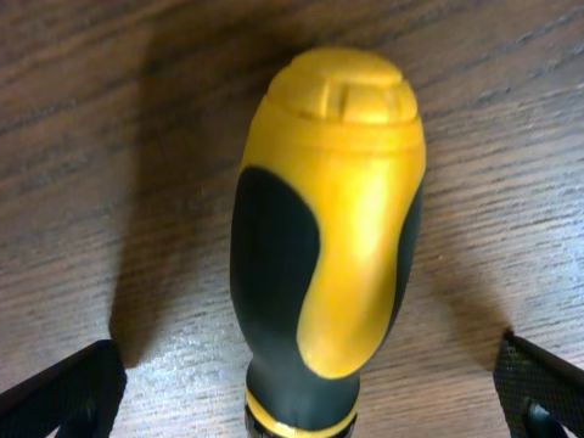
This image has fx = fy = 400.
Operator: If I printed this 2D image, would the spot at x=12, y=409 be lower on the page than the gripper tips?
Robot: yes
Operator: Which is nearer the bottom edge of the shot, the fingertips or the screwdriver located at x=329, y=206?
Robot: the fingertips
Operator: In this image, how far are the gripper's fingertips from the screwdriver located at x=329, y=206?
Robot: 2.3 in
